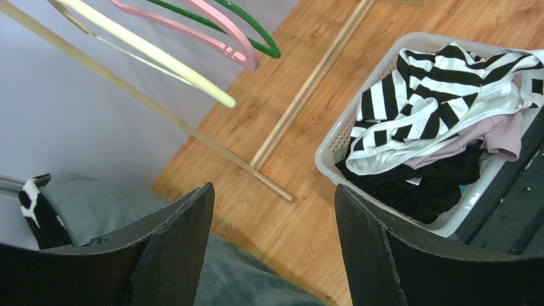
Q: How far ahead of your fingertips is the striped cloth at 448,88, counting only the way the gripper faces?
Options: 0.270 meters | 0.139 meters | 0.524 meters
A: 0.270 meters
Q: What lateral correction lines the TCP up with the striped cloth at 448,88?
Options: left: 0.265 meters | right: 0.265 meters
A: right: 0.265 meters
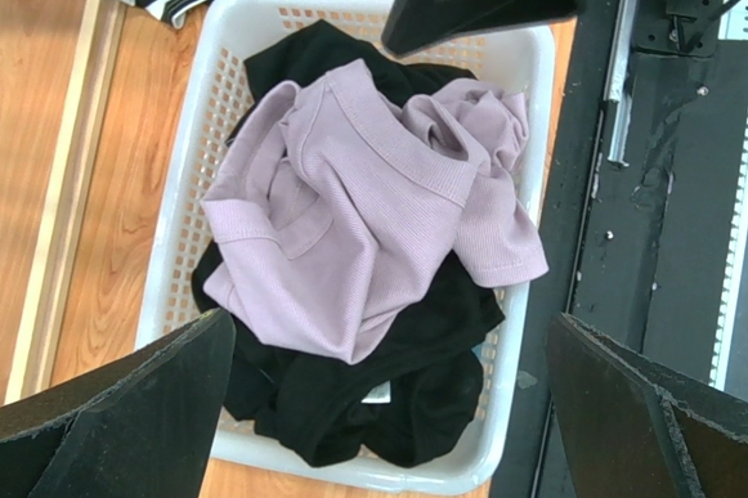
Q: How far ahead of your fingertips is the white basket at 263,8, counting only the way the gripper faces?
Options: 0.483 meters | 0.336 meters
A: 0.336 meters
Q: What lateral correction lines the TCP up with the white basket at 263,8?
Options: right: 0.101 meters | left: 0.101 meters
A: left: 0.101 meters
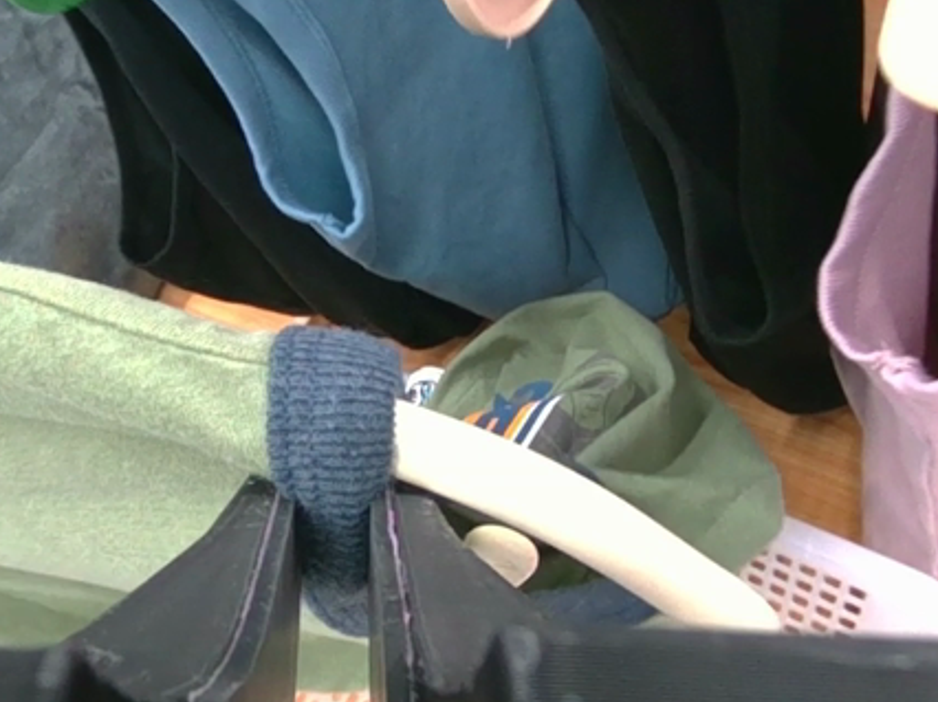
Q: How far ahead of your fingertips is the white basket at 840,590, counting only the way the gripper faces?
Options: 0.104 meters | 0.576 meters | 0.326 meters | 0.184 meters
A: 0.104 meters
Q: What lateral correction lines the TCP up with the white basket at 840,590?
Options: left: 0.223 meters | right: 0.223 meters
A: right: 0.223 meters
